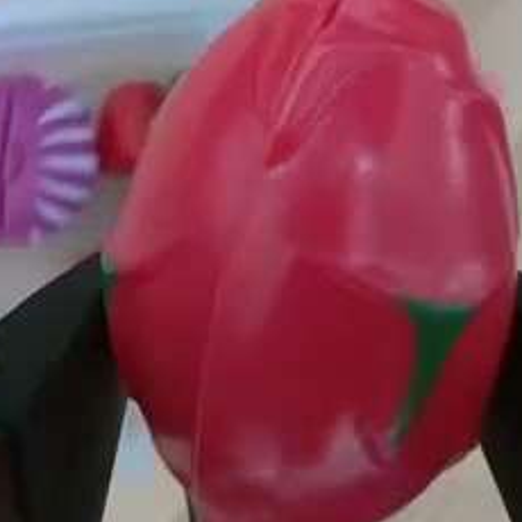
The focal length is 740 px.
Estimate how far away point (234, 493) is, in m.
0.075
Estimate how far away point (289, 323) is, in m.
0.071
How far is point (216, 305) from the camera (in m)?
0.073
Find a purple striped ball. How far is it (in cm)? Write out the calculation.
Location: (7, 137)
Opposite edges: (6, 78), (6, 243)
Size in the image = 243 - 78 = 165 px
True size: about 5.1 cm
Distance = focal length * true size / size in the image = 740 * 5.1 / 165 = 22.9 cm
